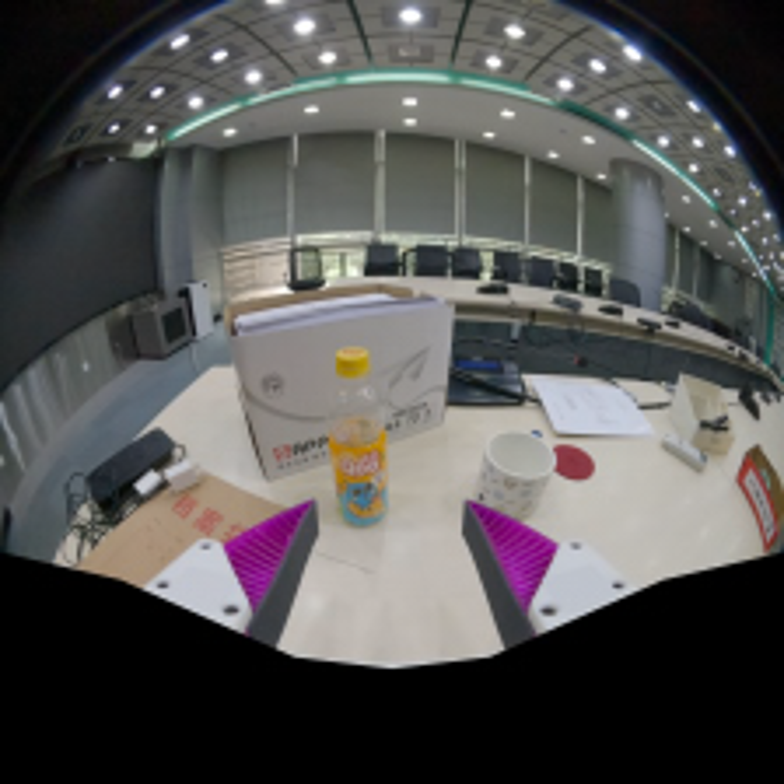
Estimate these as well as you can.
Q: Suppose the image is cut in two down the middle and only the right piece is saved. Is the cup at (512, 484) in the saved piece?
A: yes
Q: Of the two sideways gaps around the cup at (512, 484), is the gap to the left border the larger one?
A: yes
